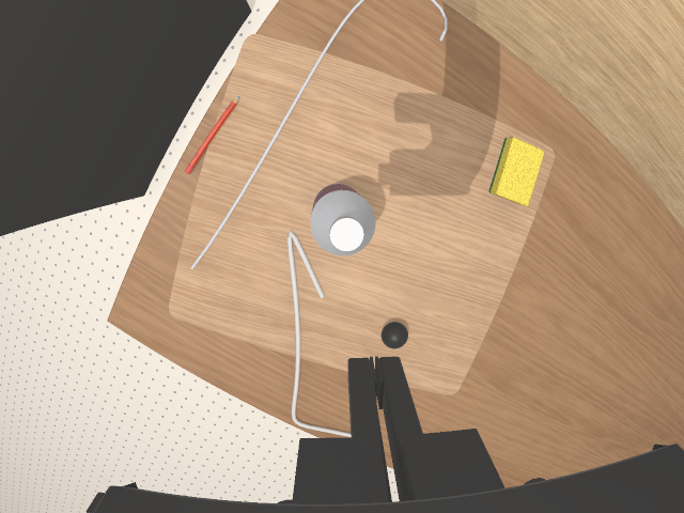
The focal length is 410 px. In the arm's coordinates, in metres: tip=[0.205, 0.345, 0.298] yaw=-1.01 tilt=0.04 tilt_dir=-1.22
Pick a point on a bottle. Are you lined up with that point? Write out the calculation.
Bottle: at (343, 227)
Going straight down, the gripper lands at: (339, 230)
Gap right in the picture ≈ 0.004 m
Gap up in the picture ≈ 0.003 m
Picture right, in the arm's axes = (cos(yaw), sin(yaw)) = (cos(-1.01), sin(-1.01)) = (0.532, -0.847)
Picture up, in the arm's axes = (-sin(yaw), cos(yaw)) = (0.847, 0.532)
Move = gap right * picture right + gap up * picture up = 0.004 * (0.532, -0.847) + 0.003 * (0.847, 0.532) = (0.005, -0.002) m
Goal = tip + move = (0.205, 0.345) + (0.005, -0.002) = (0.210, 0.343) m
Length of the move = sqrt(0.005^2 + (-0.002)^2) = 0.005 m
Lined up (within 0.02 m)? 0.005 < 0.02, so yes
